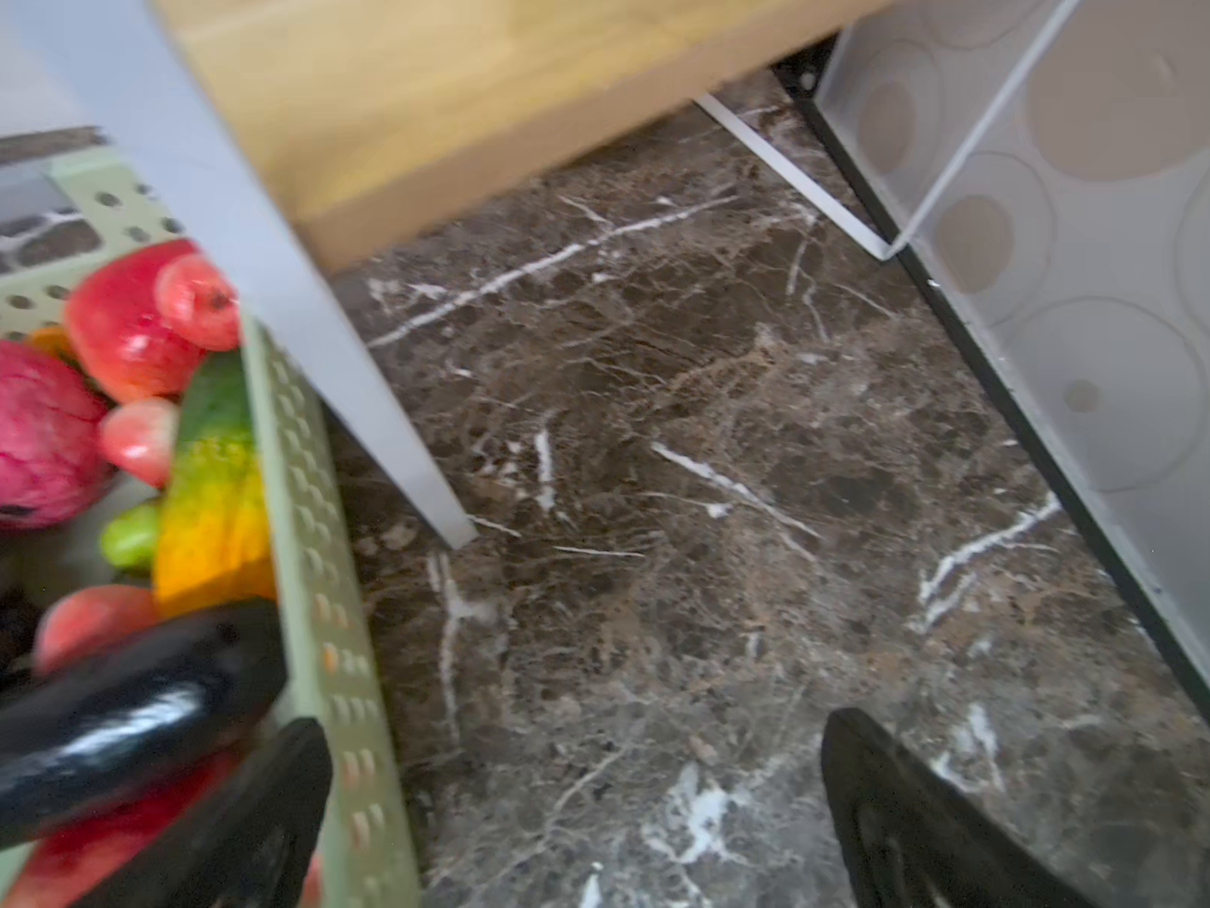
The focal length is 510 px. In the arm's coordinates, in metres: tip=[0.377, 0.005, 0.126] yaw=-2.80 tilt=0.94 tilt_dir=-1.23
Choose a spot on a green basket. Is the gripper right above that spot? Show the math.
Green basket: at (359, 853)
Where the gripper would land: (570, 731)
Gap right in the image: about -0.055 m
Gap up in the image: about -0.025 m
Image right, in the arm's axes = (cos(yaw), sin(yaw)) = (cos(-2.80), sin(-2.80)) = (-0.942, -0.335)
Image up, in the arm's axes = (-sin(yaw), cos(yaw)) = (0.335, -0.942)
Move = gap right * image right + gap up * image up = -0.055 * (-0.942, -0.335) + (-0.025) * (0.335, -0.942) = (0.043, 0.042) m
New position = tip + move = (0.377, 0.005) + (0.043, 0.042) = (0.420, 0.047) m
Length of the move = sqrt(0.043^2 + 0.042^2) = 0.060 m
Lined up (within 0.02 m)? 0.060 >= 0.02, so no
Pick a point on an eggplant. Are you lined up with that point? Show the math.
Eggplant: at (157, 701)
Where the gripper would land: (570, 731)
Gap right in the image: about -0.113 m
Gap up in the image: about 0.008 m
Image right, in the arm's axes = (cos(yaw), sin(yaw)) = (cos(-2.80), sin(-2.80)) = (-0.942, -0.335)
Image up, in the arm's axes = (-sin(yaw), cos(yaw)) = (0.335, -0.942)
Move = gap right * image right + gap up * image up = -0.113 * (-0.942, -0.335) + 0.008 * (0.335, -0.942) = (0.109, 0.030) m
New position = tip + move = (0.377, 0.005) + (0.109, 0.030) = (0.486, 0.035) m
Length of the move = sqrt(0.109^2 + 0.030^2) = 0.113 m
Lined up (within 0.02 m)? 0.113 >= 0.02, so no
